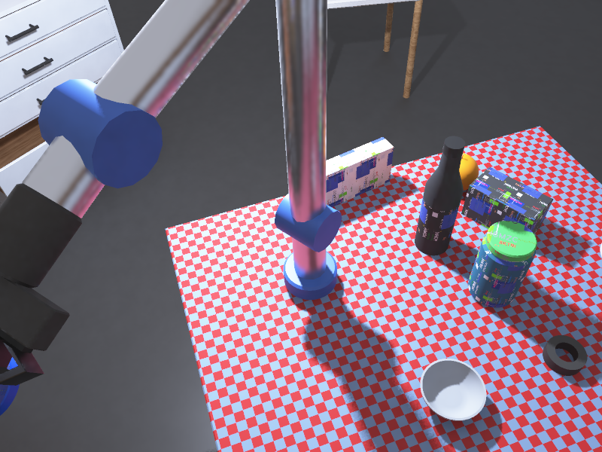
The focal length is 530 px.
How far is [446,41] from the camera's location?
2568mm

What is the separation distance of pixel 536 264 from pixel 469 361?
0.236m

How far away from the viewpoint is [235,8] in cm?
45.3

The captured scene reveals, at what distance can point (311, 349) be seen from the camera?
2.684 feet

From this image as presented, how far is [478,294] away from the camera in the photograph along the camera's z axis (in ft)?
2.776

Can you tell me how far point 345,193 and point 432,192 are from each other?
21.5 centimetres

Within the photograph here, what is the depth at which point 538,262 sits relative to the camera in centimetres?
91.1

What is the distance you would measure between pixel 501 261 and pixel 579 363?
0.185 m

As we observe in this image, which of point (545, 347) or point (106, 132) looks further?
point (545, 347)

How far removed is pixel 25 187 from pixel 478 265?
64.4cm

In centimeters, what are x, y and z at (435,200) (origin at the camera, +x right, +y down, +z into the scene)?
(21.2, -4.0, 83.3)

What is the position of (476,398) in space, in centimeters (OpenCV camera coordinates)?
(24.8, 24.2, 74.3)

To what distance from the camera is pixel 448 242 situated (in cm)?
91.8

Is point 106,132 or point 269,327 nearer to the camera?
point 106,132

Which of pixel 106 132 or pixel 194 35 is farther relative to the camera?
pixel 194 35

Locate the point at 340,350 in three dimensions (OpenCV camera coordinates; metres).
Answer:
(0.061, 0.192, 0.815)

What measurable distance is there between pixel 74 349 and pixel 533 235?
4.270 feet

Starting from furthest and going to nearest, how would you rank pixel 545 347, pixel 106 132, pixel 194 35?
pixel 545 347, pixel 194 35, pixel 106 132

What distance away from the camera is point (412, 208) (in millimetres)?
1006

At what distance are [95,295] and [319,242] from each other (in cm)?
113.0

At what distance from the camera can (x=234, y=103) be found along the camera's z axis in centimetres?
229.9

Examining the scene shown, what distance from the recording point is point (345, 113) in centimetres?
222.4

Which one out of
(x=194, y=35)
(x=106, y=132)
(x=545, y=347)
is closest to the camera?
(x=106, y=132)
